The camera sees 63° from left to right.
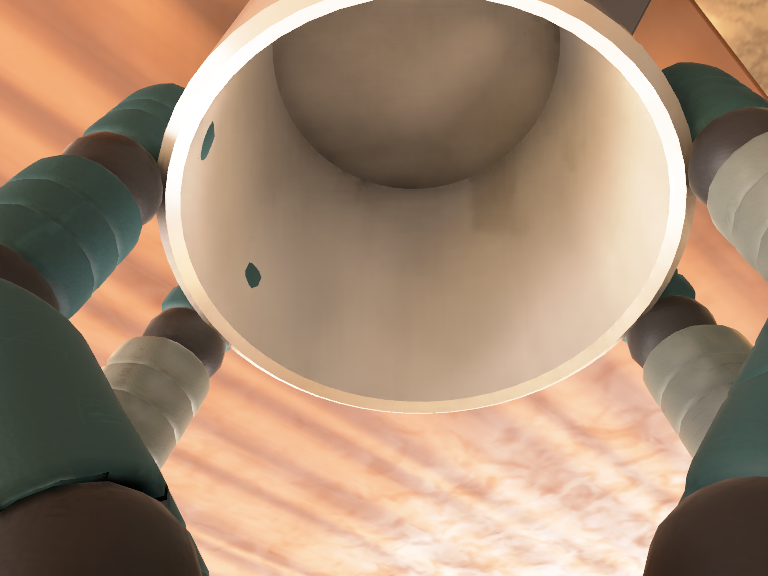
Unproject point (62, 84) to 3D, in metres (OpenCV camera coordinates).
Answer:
(-0.148, -0.094, 0.291)

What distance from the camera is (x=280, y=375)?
0.425 feet

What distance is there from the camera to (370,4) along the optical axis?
16.3 cm

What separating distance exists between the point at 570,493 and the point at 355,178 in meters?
0.39

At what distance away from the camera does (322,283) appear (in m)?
0.15

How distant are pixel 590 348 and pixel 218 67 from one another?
8.4 centimetres

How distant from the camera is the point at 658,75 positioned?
88 mm

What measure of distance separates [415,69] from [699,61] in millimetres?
171

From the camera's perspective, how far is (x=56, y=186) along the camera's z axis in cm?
8.4

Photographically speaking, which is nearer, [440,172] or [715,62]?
[440,172]

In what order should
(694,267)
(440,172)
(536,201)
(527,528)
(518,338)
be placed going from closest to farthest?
1. (518,338)
2. (536,201)
3. (440,172)
4. (694,267)
5. (527,528)

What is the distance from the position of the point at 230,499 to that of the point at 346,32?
1.436 ft

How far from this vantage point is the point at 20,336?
0.202 ft

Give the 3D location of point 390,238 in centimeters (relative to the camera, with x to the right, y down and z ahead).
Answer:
(0.2, -1.4, 17.8)

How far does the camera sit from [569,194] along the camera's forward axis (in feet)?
0.50

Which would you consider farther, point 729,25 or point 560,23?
point 729,25

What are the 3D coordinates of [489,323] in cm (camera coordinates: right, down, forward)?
(2.5, 0.8, 14.7)

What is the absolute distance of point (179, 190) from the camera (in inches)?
4.04

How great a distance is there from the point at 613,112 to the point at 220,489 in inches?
18.21

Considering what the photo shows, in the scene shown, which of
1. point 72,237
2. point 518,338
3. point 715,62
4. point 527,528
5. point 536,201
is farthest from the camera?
point 527,528

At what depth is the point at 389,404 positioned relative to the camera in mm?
135

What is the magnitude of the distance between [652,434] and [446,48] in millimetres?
369
